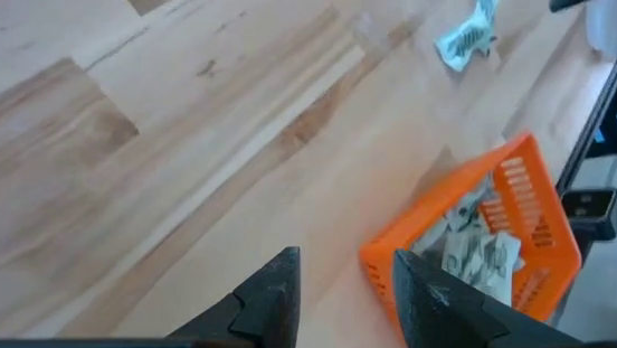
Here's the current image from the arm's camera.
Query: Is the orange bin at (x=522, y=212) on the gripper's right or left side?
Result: right
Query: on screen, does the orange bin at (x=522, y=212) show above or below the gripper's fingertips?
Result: above
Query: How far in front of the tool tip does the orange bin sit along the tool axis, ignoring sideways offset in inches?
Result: 6
